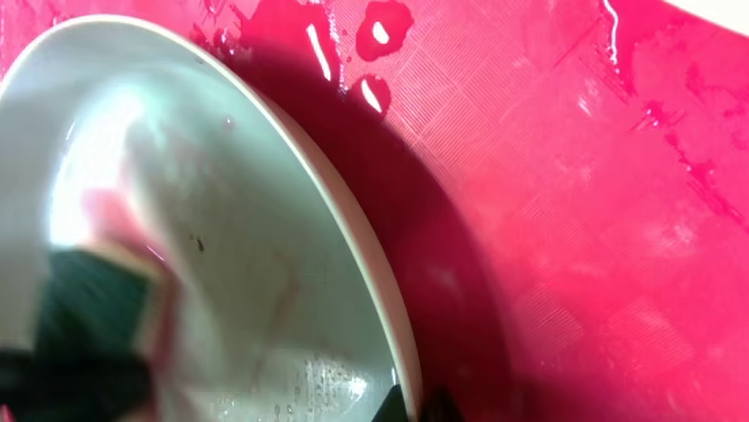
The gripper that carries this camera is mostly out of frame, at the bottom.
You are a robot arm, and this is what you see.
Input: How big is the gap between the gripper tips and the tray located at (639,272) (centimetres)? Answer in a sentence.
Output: The distance from the fingertips to the tray located at (639,272) is 5.2 cm.
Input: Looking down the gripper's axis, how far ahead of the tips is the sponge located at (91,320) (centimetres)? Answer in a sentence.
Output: Depth-wise, along the approach, the sponge located at (91,320) lies in front of the fingers by 4.1 cm.
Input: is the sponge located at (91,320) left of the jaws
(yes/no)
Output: yes
